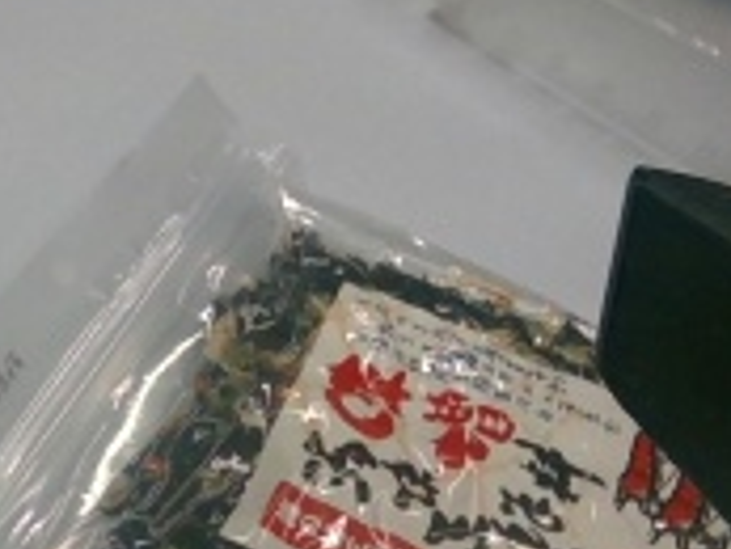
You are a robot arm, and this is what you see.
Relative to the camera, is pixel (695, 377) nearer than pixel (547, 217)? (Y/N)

Y

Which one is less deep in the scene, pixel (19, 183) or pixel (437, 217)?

pixel (19, 183)

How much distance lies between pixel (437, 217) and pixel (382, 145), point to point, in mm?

45 millimetres

